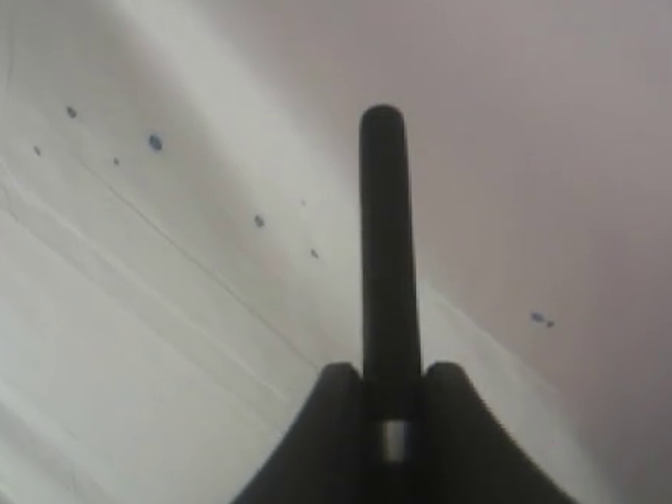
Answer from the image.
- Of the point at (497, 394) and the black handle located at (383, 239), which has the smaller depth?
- the black handle located at (383, 239)
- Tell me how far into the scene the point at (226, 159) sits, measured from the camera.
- 45.6 cm
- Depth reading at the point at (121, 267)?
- 58.0 cm
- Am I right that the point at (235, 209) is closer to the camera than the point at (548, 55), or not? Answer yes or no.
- no
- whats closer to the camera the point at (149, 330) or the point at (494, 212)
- the point at (494, 212)
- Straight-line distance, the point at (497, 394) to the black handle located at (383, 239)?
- 34.5 cm
